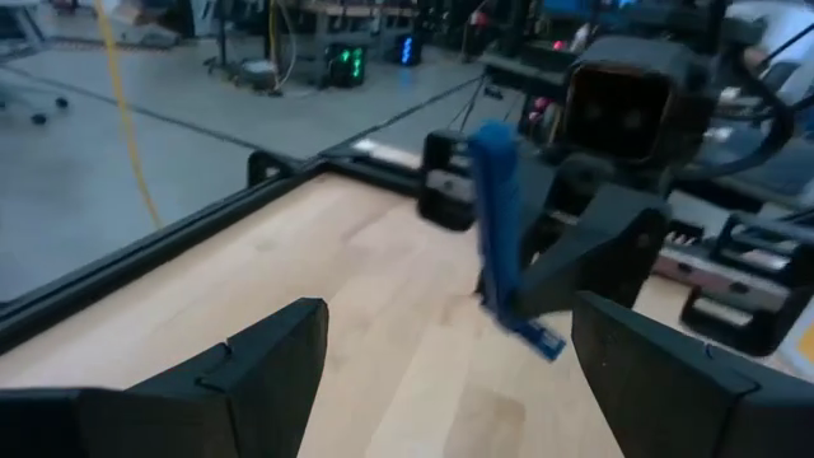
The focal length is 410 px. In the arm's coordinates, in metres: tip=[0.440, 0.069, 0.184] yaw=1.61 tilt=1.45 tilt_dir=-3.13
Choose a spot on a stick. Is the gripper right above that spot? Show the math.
Stick: pixel (495, 218)
Where the gripper would land: below the image
Offset right in the image ≈ 0.012 m
Offset up in the image ≈ 0.021 m
Image right, in the arm's axes = (cos(yaw), sin(yaw)) = (cos(1.61), sin(1.61)) = (-0.039, 0.999)
Image up, in the arm's axes = (-sin(yaw), cos(yaw)) = (-0.999, -0.039)
Move = offset right * image right + offset up * image up = 0.012 * (-0.039, 0.999) + 0.021 * (-0.999, -0.039) = (-0.021, 0.011) m
New position = tip + move = (0.440, 0.069) + (-0.021, 0.011) = (0.419, 0.080) m
Distance to move = sqrt((-0.021)^2 + 0.011^2) = 0.024 m
Lined up (within 0.02 m)? 0.024 >= 0.02, so no
